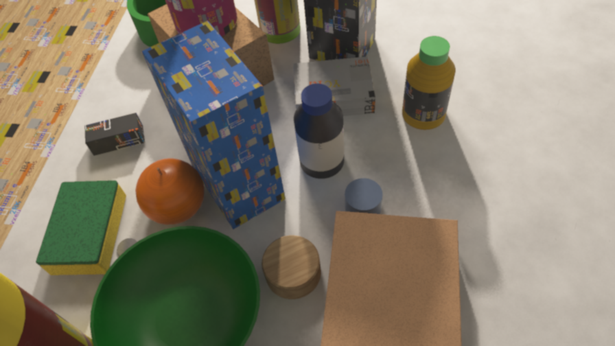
> In terms of distance to the camera, which is greater: the box located at (219, 120) or the bottle located at (428, 84)?
the bottle
> What's the extra depth of the point at (98, 9) beyond the cylinder located at (363, 196)?
approximately 1280 millimeters
> Checking: how far is the point at (361, 244) from my camera right now?
approximately 485 millimeters
> How far does the point at (244, 338) lie from the point of view of this shot?
approximately 455 millimeters
> What's the camera's distance to the point at (388, 314)?
approximately 447 millimeters
> which is deeper the point at (179, 143) or the point at (190, 115)
the point at (179, 143)
> Find the distance between the point at (307, 136) and the camera.
approximately 522 millimeters
> From the bottle located at (428, 84), how far is the cylinder located at (363, 196)?
approximately 136 millimeters
